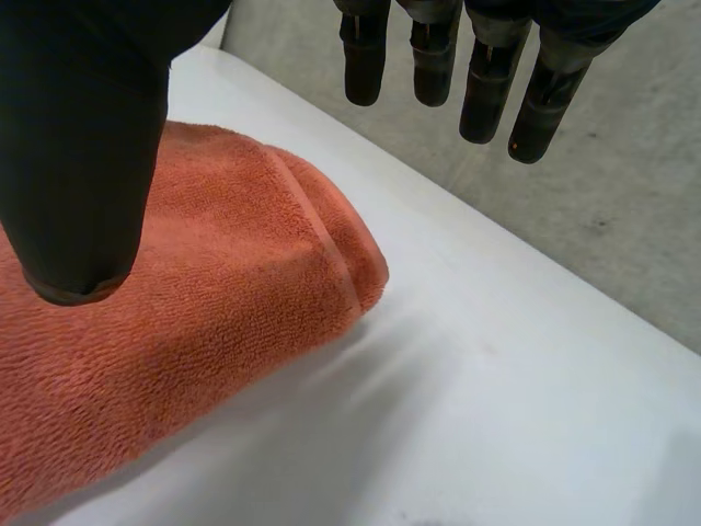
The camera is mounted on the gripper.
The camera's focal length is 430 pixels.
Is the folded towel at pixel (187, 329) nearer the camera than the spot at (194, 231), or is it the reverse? the folded towel at pixel (187, 329)
